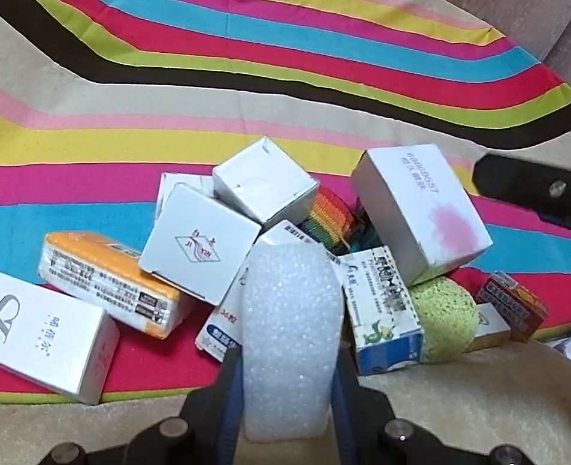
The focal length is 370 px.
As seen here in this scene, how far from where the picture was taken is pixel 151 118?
11.93 inches

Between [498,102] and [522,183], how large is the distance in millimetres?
571

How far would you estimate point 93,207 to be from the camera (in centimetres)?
22.6

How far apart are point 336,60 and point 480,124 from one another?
0.26 meters

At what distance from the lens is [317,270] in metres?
0.12

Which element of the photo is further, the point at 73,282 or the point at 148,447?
the point at 73,282

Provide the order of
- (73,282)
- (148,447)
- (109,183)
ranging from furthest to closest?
(109,183), (73,282), (148,447)

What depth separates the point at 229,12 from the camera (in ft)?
1.57

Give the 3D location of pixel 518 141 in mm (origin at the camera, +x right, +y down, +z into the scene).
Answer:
(387, -161, 519)

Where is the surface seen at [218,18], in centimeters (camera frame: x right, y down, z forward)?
(-9.5, -31.2, 46.7)

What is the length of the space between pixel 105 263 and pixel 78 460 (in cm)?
10.7

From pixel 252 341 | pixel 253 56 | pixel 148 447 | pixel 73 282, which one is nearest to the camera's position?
pixel 148 447

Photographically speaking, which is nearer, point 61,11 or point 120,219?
point 120,219

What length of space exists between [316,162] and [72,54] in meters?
0.27

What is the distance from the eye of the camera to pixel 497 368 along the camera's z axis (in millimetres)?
192

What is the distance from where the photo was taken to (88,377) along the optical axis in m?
0.14

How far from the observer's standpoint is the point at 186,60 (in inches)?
15.39

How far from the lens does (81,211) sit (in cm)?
22.2

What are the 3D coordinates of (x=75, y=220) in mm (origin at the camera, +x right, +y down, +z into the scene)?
(-138, -10, 215)

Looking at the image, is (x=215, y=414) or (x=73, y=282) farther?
(x=73, y=282)

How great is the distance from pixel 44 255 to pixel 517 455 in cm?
20.2

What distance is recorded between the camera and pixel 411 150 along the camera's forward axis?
237 millimetres

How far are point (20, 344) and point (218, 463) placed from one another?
12.2 cm
